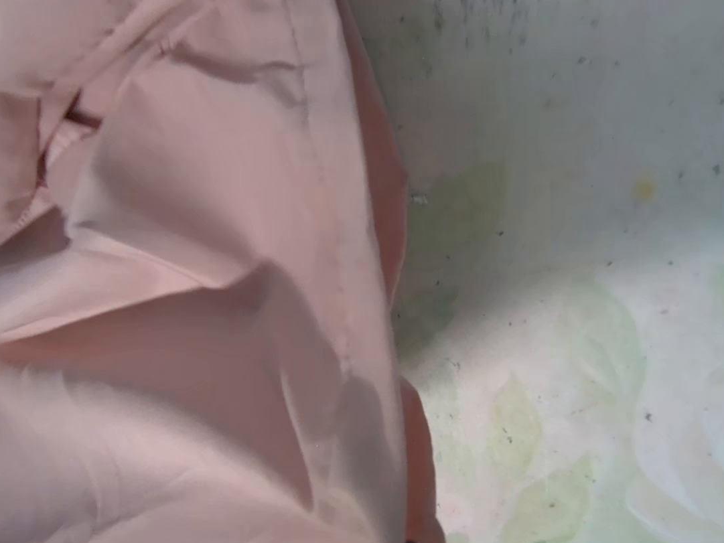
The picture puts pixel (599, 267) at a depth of 16 cm.
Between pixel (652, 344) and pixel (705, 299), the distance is 2 cm.
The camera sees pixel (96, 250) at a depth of 16 cm.
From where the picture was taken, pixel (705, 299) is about 15 cm away.
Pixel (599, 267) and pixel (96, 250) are 18 cm apart.
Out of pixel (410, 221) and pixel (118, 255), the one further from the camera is pixel (410, 221).
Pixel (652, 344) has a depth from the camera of 16 cm.
